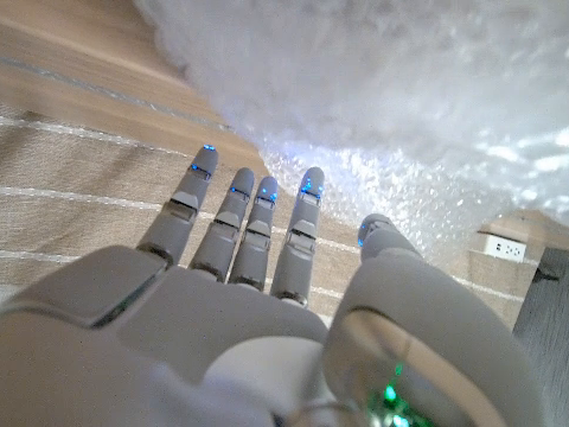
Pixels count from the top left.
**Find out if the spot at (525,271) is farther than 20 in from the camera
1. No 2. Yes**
2.

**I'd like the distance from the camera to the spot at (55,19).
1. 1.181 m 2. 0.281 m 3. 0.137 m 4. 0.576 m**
3.

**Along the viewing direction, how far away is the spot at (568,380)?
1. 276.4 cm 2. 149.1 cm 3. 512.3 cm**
2.

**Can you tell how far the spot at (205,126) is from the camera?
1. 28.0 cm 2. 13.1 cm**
1.

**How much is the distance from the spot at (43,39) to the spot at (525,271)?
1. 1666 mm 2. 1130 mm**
2.

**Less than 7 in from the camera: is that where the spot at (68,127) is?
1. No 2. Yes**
1.

